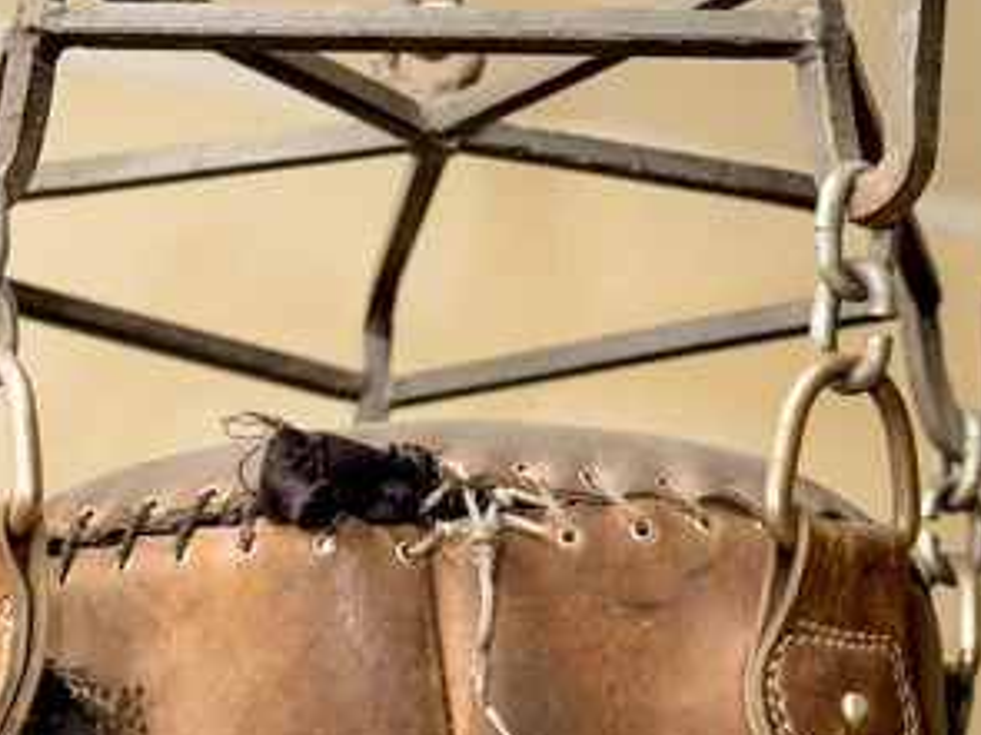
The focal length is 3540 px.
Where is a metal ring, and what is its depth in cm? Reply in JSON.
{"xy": [799, 427], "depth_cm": 110.4}
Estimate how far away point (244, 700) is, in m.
1.105
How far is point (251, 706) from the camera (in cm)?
110.4
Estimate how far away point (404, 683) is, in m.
1.103
